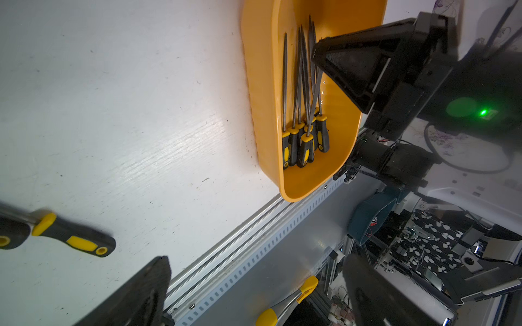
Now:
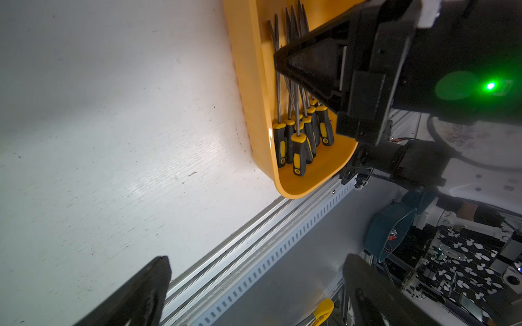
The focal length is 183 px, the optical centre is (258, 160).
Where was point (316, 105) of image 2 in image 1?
[316, 115]
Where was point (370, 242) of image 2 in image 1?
[353, 227]
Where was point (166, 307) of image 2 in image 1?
[177, 291]
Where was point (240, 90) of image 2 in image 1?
[251, 104]
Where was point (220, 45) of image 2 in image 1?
[236, 65]
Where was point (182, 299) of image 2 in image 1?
[191, 283]
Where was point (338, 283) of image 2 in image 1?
[322, 262]
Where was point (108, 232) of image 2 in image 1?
[133, 233]
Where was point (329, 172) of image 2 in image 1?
[325, 177]
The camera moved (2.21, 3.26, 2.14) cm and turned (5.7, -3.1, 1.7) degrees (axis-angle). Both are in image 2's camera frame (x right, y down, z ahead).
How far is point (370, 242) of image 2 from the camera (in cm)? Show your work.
Match in image 1: (353, 227)
Lens distortion: small
With the camera's turn undone = (353, 227) rotated by (-5.7, 3.1, -1.7) degrees = (373, 248)
Parallax in y = 248 - 242 = 6 px, too small to triangulate
Depth by eye: about 62.0 cm
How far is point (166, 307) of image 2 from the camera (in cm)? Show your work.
Match in image 1: (177, 291)
Lens distortion: small, but non-square pixels can throw off triangulation
Depth by eye: about 24.7 cm
